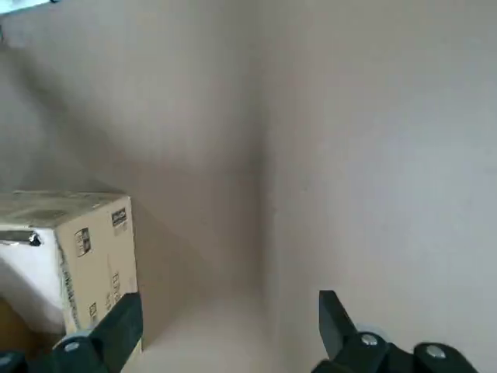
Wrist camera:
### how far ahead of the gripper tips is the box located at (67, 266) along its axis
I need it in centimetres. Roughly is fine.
23

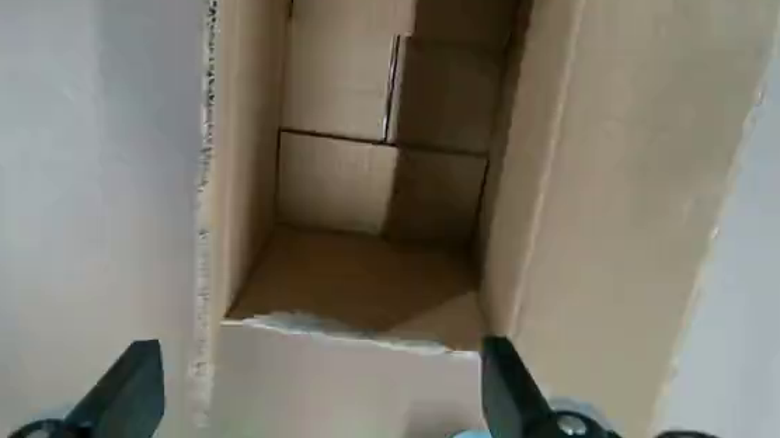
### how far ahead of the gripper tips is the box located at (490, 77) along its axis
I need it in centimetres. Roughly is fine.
42

